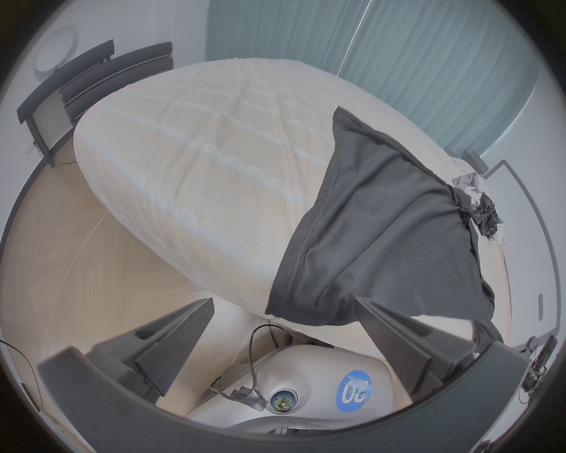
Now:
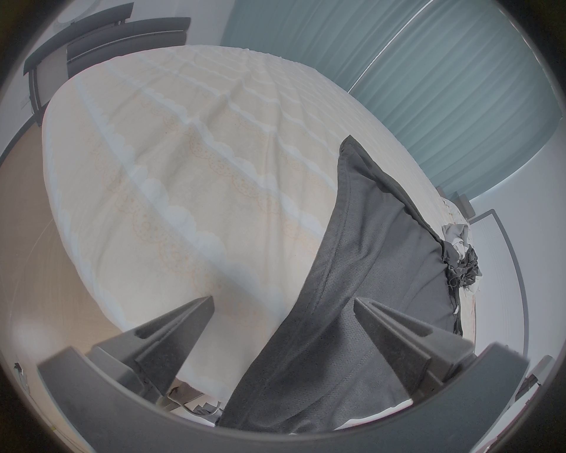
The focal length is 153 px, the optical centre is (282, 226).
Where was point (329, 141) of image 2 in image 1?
[323, 115]
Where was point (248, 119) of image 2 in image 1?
[258, 109]
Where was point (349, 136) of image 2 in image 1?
[338, 107]
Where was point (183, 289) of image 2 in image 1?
[242, 197]
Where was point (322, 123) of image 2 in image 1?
[315, 103]
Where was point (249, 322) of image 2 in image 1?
[288, 214]
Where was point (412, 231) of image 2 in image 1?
[412, 173]
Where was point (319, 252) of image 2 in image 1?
[328, 176]
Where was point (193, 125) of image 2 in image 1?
[223, 117]
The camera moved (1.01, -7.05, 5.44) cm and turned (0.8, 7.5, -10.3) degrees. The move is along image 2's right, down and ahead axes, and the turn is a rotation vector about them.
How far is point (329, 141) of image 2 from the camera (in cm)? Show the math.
Match in image 1: (323, 115)
Lens distortion: too large to triangulate
Depth ≈ 23.5 cm
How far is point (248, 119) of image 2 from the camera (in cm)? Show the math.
Match in image 1: (258, 109)
Lens distortion: too large to triangulate
Depth ≈ 16.7 cm
